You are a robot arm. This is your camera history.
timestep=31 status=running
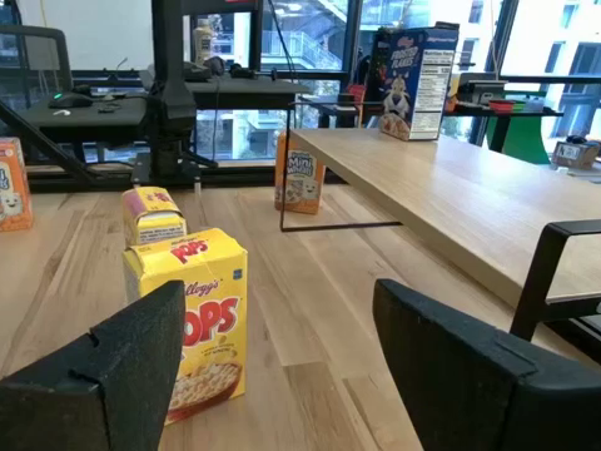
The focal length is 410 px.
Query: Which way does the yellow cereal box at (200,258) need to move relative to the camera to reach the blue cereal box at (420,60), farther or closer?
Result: farther
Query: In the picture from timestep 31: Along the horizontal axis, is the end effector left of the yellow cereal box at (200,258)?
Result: no
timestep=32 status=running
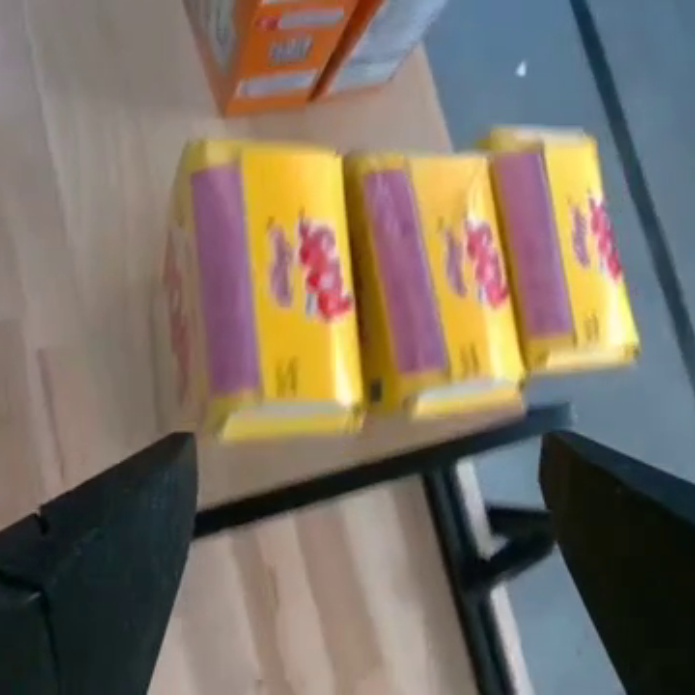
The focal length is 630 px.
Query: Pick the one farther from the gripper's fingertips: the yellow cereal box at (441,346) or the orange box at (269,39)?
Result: the orange box
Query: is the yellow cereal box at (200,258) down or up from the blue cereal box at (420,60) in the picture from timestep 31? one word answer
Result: down
